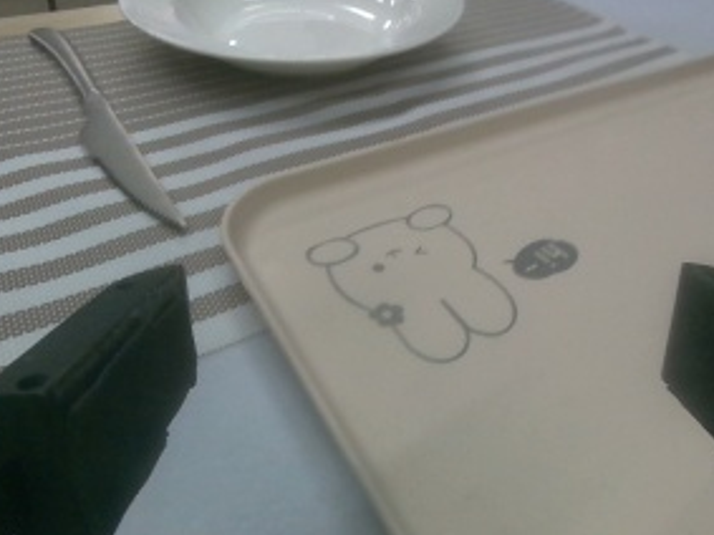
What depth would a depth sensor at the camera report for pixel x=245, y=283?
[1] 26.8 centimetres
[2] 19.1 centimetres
[2]
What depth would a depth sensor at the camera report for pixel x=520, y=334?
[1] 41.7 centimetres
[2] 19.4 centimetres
[2]
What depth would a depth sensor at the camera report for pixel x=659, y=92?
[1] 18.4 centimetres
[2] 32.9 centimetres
[2]
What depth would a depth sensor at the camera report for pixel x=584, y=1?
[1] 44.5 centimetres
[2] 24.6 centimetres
[1]
